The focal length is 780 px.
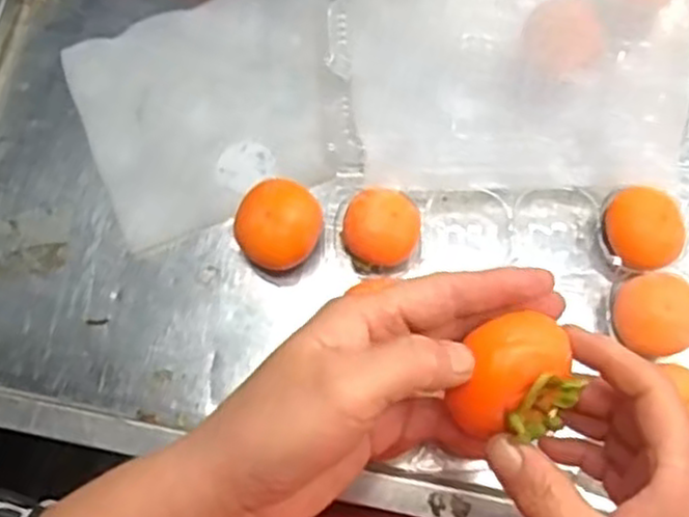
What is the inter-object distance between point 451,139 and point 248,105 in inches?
5.48

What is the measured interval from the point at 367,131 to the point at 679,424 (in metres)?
0.255

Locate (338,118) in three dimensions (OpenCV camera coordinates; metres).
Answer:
(-0.003, -0.084, 0.466)

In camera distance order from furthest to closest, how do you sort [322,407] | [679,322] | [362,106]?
[362,106] > [679,322] > [322,407]

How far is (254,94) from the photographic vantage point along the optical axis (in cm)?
52.2

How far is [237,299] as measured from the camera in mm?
488

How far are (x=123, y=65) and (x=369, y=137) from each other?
183mm

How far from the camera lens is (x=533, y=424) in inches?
12.77

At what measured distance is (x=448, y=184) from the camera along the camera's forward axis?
0.472 metres

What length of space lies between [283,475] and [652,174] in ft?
1.008

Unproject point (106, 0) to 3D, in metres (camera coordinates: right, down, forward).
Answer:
(-0.166, -0.181, 0.548)

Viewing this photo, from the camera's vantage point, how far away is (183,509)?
0.279m

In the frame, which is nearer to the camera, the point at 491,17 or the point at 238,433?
the point at 238,433

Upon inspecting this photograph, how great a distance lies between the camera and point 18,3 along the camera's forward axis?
541mm

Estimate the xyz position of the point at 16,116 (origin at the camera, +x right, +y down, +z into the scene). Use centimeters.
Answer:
(-21.8, -9.5, 52.8)

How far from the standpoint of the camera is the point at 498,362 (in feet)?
0.989

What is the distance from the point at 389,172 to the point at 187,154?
0.140 metres

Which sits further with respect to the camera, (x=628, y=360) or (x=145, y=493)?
(x=628, y=360)

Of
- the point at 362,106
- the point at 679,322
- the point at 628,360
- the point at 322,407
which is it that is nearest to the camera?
the point at 322,407

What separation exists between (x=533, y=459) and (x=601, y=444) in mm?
68

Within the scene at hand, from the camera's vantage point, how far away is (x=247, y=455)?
272 millimetres

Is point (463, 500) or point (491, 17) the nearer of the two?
point (463, 500)

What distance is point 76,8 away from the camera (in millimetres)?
547
